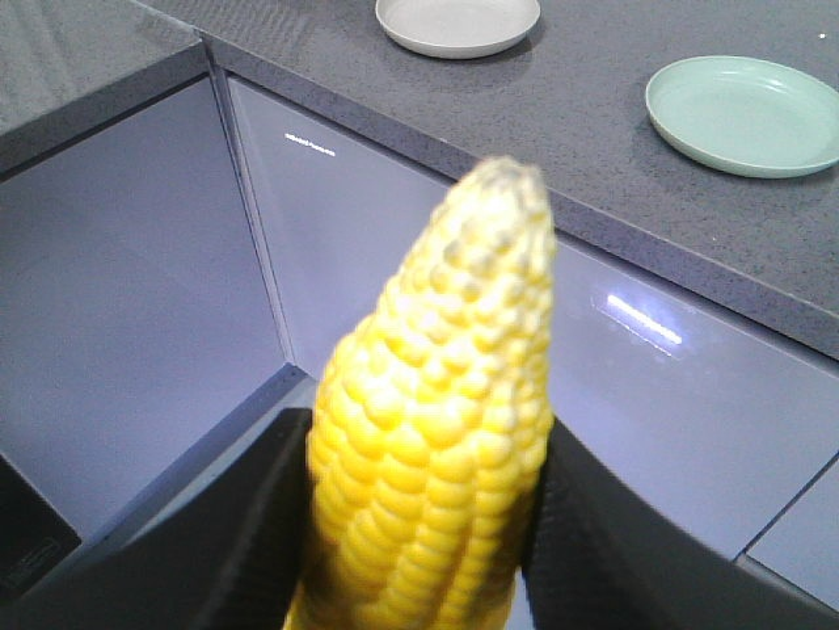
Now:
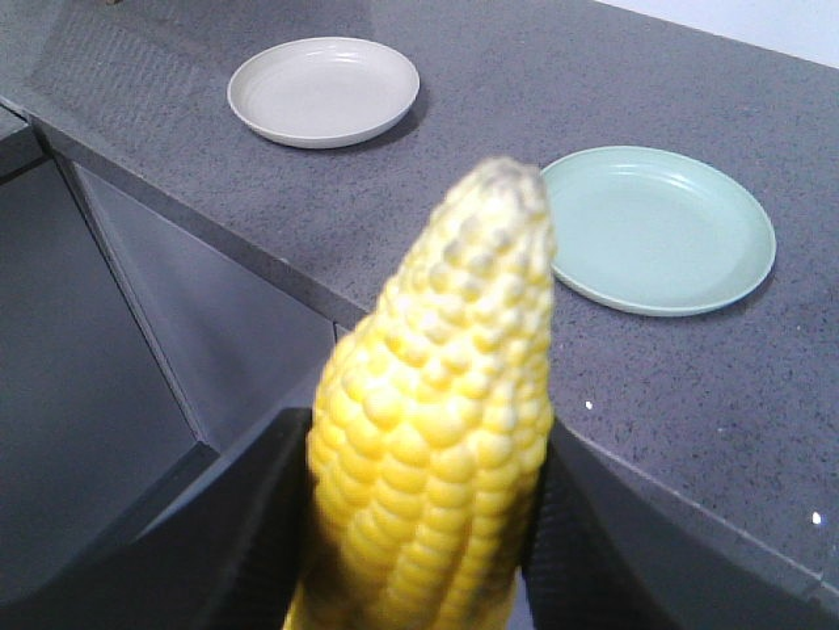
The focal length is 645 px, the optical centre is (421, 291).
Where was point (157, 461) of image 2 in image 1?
[252, 376]
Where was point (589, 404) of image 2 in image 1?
[715, 241]
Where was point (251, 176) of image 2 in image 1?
[402, 80]
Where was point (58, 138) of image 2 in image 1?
[226, 52]
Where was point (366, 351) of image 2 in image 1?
moved
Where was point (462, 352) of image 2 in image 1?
moved
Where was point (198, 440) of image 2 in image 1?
[287, 361]
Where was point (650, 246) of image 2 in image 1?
[754, 133]
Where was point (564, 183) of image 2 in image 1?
[676, 84]
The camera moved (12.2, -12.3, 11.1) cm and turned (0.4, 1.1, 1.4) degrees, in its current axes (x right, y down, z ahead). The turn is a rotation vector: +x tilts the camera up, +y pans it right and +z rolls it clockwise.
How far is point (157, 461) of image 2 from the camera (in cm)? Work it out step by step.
Match in image 1: (252, 376)
Lens distortion: small
With the camera's turn undone = (252, 376) rotated by (-0.4, -1.1, -1.4) degrees = (241, 385)
Parallax in x = 241 − 157 = 84 px
Pixels from centre = 241 − 421 = -180 px
Depth = (focal length × move right − pixels from centre × move ahead) ÷ parallax = (645 × 12.2 − (-180) × 11.1) ÷ 84 = (7869 − (-1998)) ÷ 84 = 9867 ÷ 84 = 117.5 cm
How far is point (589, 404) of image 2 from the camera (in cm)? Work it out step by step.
Match in image 1: (715, 241)
Lens distortion: small
With the camera's turn undone = (715, 241) rotated by (-0.4, -1.1, -1.4) degrees = (699, 239)
Parallax in y = 239 − 404 = -165 px
Pixels from centre = 239 − 291 = -52 px
Depth = (focal length × move down − pixels from centre × move ahead) ÷ parallax = (645 × (-12.3) − (-52) × 11.1) ÷ (-165) = (-7933.5 − (-577.2)) ÷ (-165) = -7356.3 ÷ (-165) = 44.6 cm
